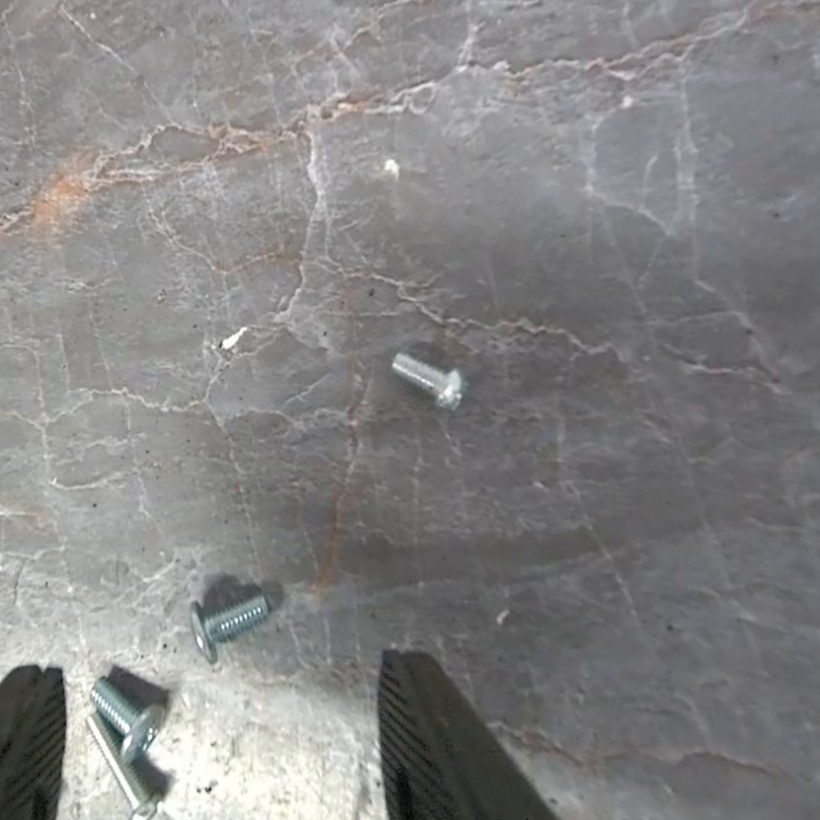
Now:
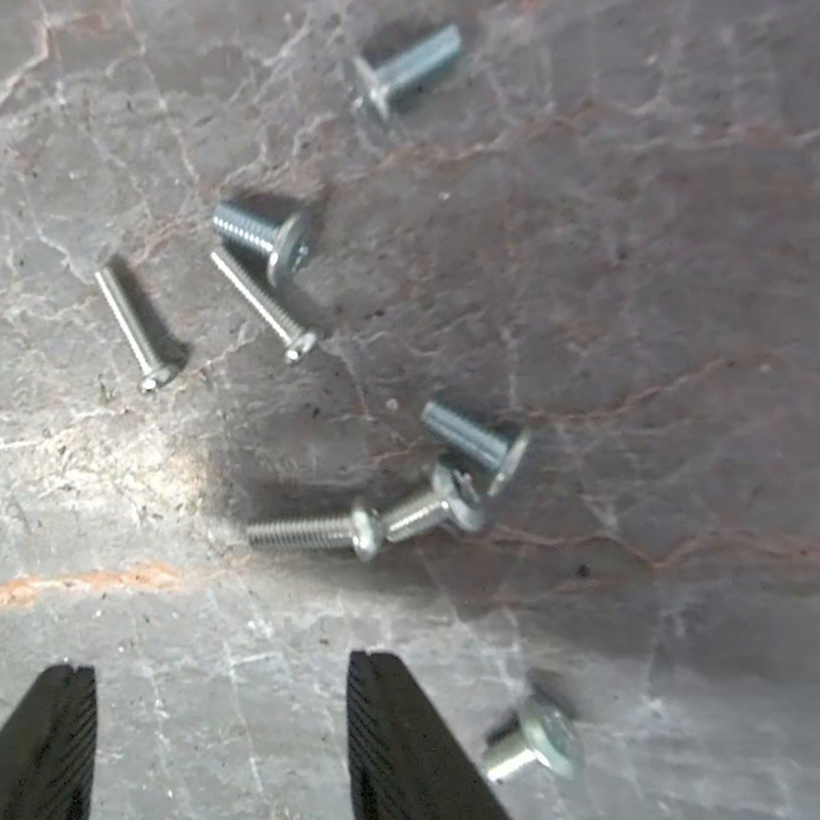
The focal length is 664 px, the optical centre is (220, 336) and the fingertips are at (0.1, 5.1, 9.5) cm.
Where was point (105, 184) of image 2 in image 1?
[20, 637]
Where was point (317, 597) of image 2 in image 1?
out of view
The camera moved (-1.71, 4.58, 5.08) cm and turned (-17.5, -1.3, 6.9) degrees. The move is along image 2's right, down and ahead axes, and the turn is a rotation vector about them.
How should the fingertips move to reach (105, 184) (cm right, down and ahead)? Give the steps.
Match in image 1: (20, 637)
Lens distortion: small, but non-square pixels can throw off triangulation
Depth by eye: about 11.8 cm
Right of the camera: about -2.0 cm
Down from the camera: about -2.5 cm
Offset = (right, down, depth) - fingertips = (-2.0, -2.5, 11.8) - (0.1, 5.1, 9.5) = (-2.1, -7.6, 2.3) cm
Between the fingers? no
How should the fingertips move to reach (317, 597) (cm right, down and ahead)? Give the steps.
Match in image 1: out of view, so can't triangulate
Depth by eye: about 12.3 cm
Right of the camera: about 1.8 cm
Down from the camera: about 4.5 cm
Offset = (right, down, depth) - fingertips = (1.8, 4.5, 12.3) - (0.1, 5.1, 9.5) = (1.7, -0.6, 2.8) cm
Between the fingers? no
